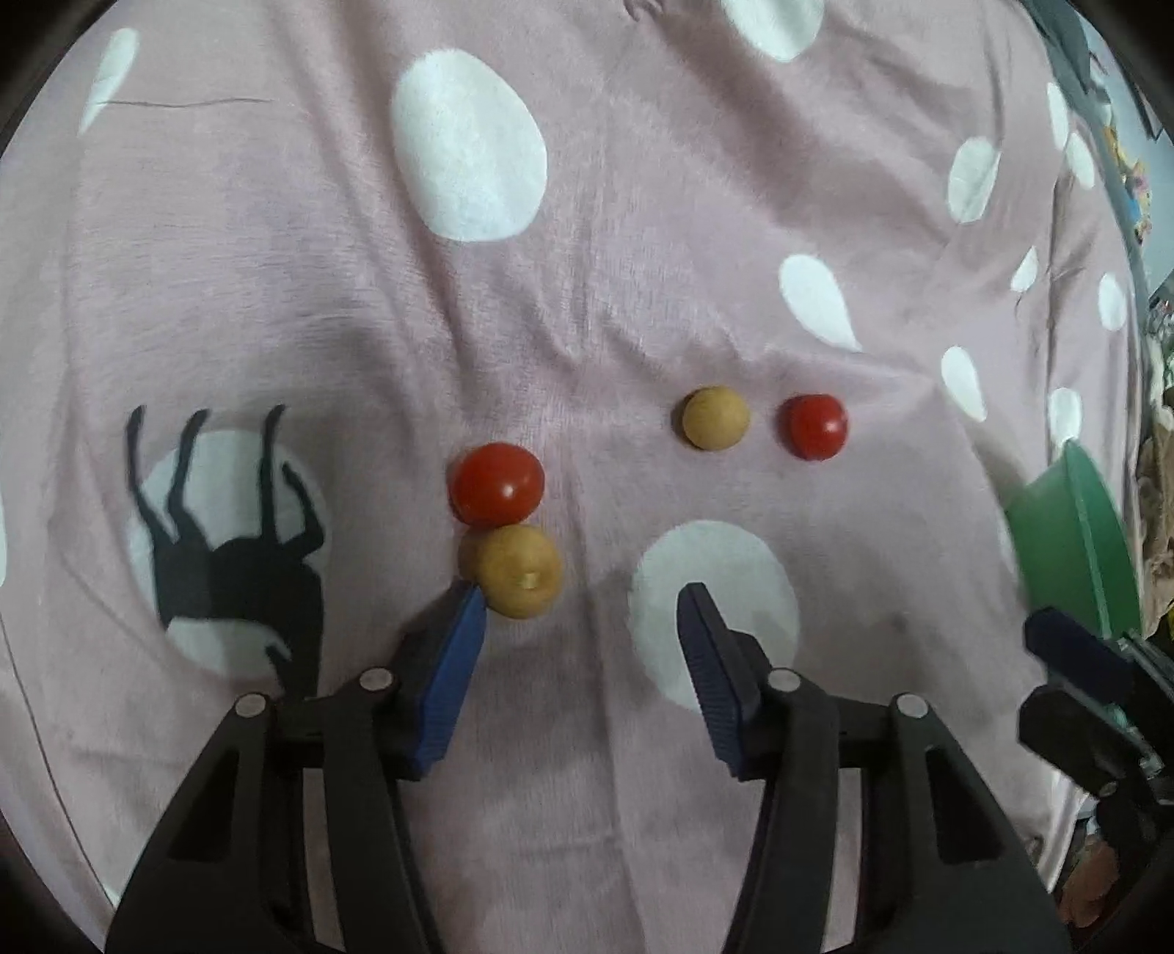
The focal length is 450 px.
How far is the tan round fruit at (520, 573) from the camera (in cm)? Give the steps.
True span: about 2.7 cm
Endpoints: (494, 529), (544, 612)
Span in pixels = sqrt((544 - 494)^2 + (612 - 529)^2) = 97 px
Depth = focal length * true span / span in pixels = 450 * 2.7 / 97 = 12.5 cm
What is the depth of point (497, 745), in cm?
11.0
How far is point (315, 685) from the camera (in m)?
0.102
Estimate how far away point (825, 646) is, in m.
0.146
